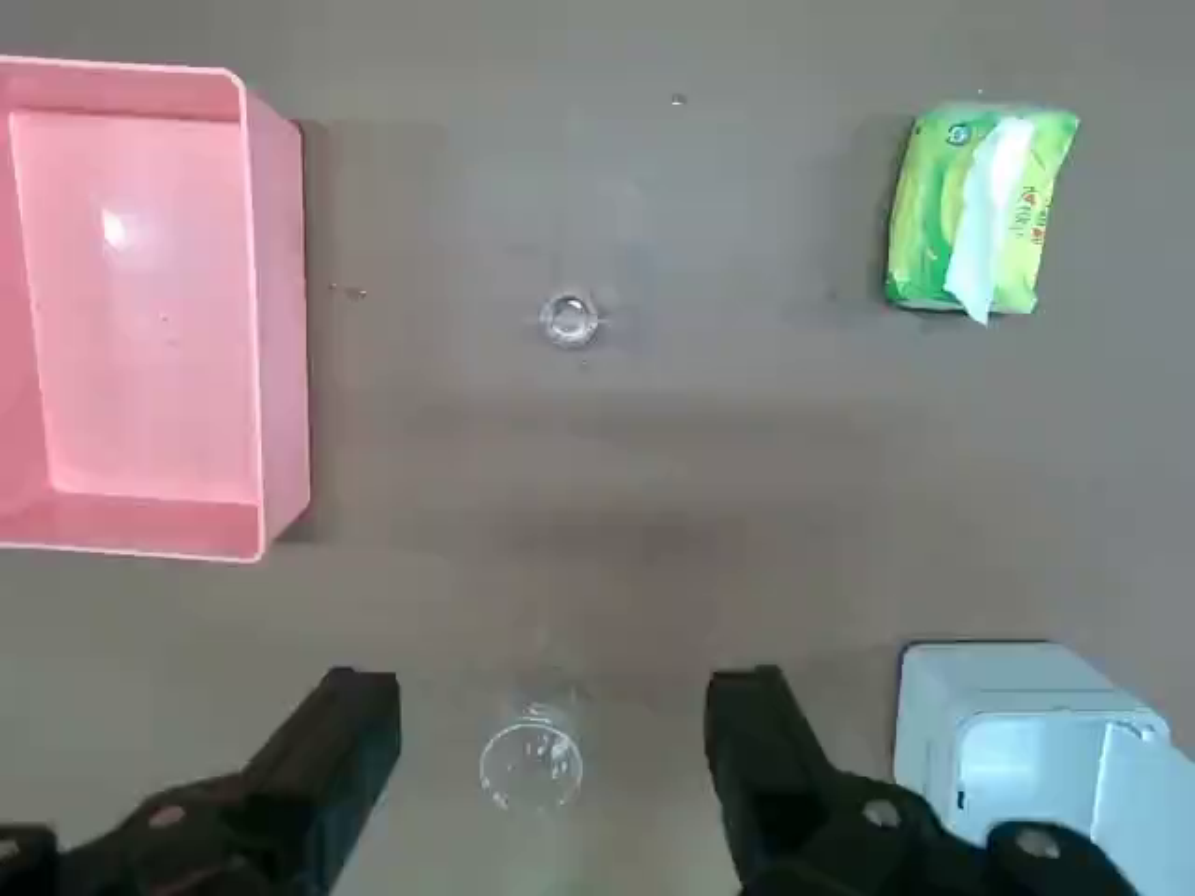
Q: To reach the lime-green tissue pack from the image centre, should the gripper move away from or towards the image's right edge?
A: towards
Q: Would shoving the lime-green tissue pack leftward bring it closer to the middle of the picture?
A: yes
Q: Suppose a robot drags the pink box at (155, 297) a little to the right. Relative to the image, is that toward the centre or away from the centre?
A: toward the centre
